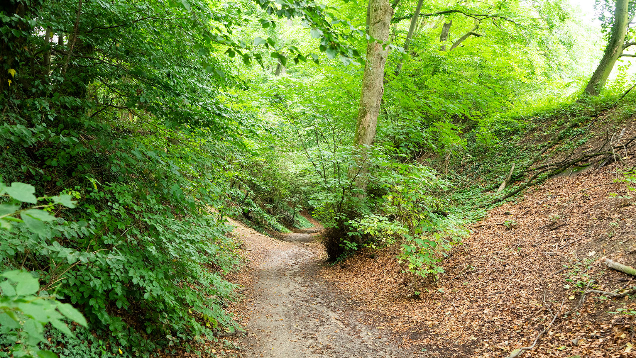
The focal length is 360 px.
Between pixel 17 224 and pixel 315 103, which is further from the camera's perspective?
pixel 315 103

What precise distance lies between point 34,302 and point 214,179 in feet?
15.1

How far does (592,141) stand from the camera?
9.57 metres

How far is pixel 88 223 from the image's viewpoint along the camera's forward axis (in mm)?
3157

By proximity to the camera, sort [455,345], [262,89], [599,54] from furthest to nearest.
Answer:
1. [599,54]
2. [262,89]
3. [455,345]

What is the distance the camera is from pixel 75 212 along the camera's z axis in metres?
4.34

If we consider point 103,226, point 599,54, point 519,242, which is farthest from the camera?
point 599,54

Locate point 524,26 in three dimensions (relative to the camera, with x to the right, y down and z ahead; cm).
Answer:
(671, -497, 1207)

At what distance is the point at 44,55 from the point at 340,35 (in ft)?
12.9

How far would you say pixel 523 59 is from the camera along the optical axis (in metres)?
13.8

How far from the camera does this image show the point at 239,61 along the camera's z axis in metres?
14.2

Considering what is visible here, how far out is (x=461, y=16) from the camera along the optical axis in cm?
1341

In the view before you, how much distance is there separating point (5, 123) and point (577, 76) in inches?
848

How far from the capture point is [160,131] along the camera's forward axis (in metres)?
5.15

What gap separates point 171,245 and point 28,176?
2.00m

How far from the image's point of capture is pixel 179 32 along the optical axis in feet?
15.8

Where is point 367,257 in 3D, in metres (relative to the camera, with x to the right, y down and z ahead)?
(1.33, 2.12, 10.01)

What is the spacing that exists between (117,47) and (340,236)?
24.3 ft

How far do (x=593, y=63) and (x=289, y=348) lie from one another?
24.2 metres

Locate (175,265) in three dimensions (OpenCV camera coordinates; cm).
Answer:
(-178, 108, 449)

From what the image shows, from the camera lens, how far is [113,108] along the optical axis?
18.2 ft

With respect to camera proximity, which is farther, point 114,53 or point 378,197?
point 378,197

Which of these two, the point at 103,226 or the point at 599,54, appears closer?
the point at 103,226
